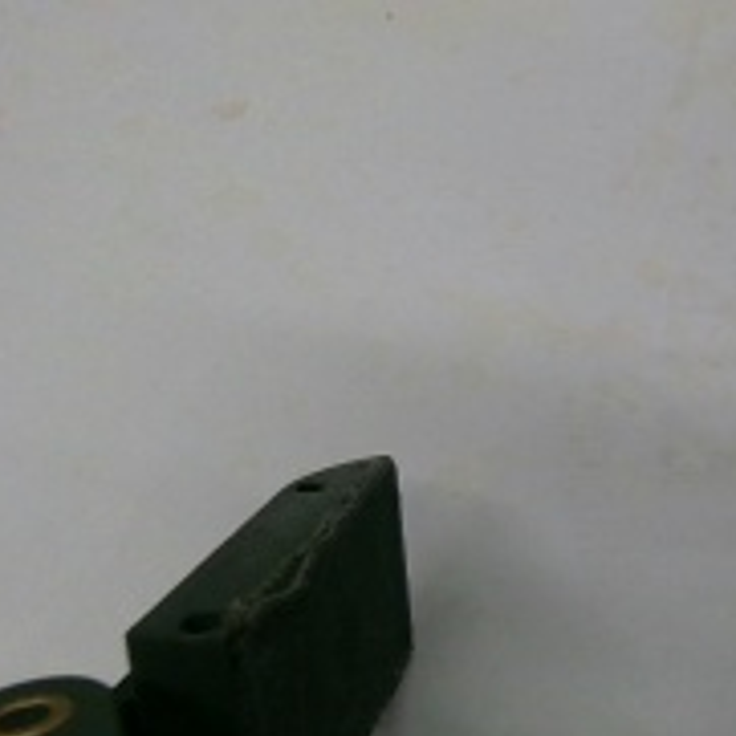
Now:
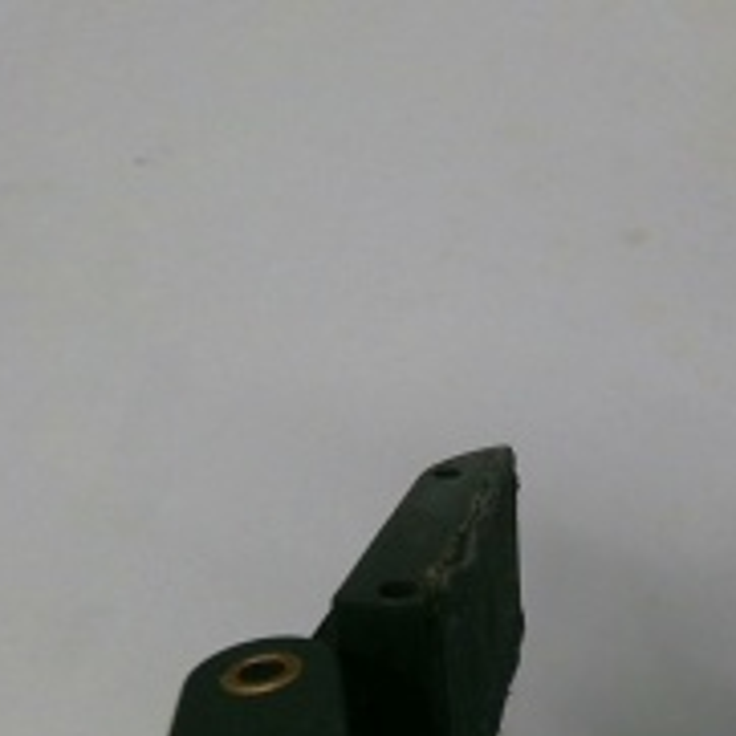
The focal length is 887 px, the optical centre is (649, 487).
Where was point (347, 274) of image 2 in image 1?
out of view
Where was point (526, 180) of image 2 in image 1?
[96, 48]
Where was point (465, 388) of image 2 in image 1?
out of view
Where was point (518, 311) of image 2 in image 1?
[69, 214]
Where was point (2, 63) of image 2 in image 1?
out of view
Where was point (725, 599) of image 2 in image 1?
hidden
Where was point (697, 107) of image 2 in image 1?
out of view
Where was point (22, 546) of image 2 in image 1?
out of view
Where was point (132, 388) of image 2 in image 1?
out of view
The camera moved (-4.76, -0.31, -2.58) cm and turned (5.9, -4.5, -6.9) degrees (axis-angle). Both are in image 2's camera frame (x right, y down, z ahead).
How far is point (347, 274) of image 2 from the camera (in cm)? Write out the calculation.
Match in image 1: out of view, so can't triangulate
Estimated depth ≈ 17.4 cm
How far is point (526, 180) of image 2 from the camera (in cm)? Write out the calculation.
Match in image 1: (96, 48)
Lens distortion: small
Corrected for the turn = (96, 48) rotated by (-5.9, 4.5, 6.9) degrees = (256, 119)
Shift in x = 256 - 526 = -270 px
Pixels from centre = 256 - 649 = -393 px
Depth = (focal length × move right - pixels from centre × move ahead) / shift = (887 × (-4.76) - (-393) × (-2.58)) / (-270) = (-4222.12 - 1013.94) / (-270) = -5236.06 / (-270) = 19.4 cm
